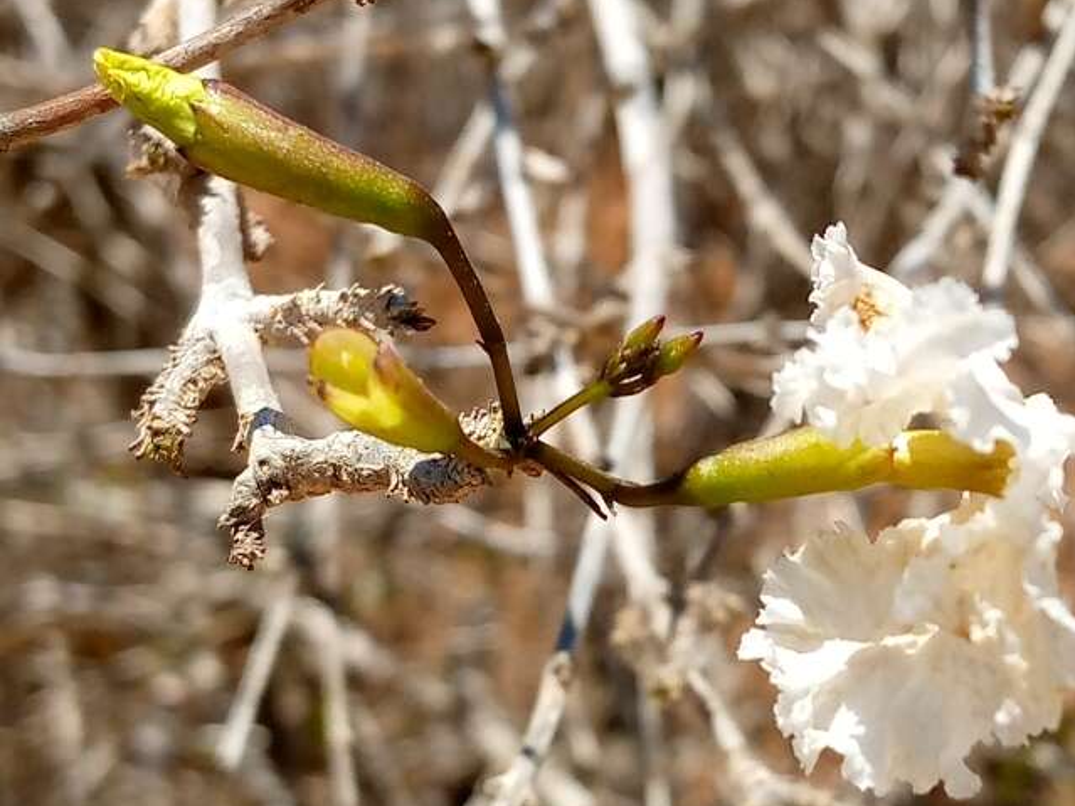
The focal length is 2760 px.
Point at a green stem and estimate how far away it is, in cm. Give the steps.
Position in the image: (476, 310)
Edge pixels: (421, 185), (522, 438)
Span in the image = sqrt((522 - 421)^2 + (438 - 185)^2) = 272 px
Actual span ≈ 2.0 cm
Depth = focal length * actual span / span in the image = 2760 * 2.0 / 272 = 20.3 cm
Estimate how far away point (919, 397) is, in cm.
21.1
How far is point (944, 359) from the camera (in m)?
0.210
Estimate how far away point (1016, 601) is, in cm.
21.3
